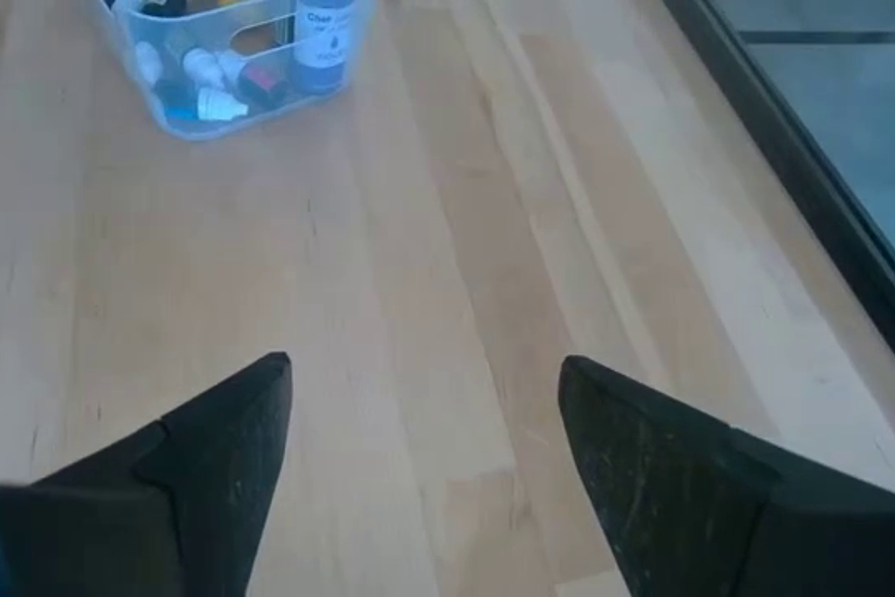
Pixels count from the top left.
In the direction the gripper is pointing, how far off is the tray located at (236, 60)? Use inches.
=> In the pointing direction, the distance still to close between the jaws and the tray located at (236, 60) is 7.7 inches.
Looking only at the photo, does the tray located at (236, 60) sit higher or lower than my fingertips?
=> In the photo, the tray located at (236, 60) appears higher than the fingertips.
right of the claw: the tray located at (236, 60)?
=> No.
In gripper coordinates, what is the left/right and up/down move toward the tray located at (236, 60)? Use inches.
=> The alignment correction needed for the tray located at (236, 60) in the tool frame is 3.2 inches to the left and 2.9 inches up.
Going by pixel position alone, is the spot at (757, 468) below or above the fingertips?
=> The spot at (757, 468) appears below the fingertips in the shot.
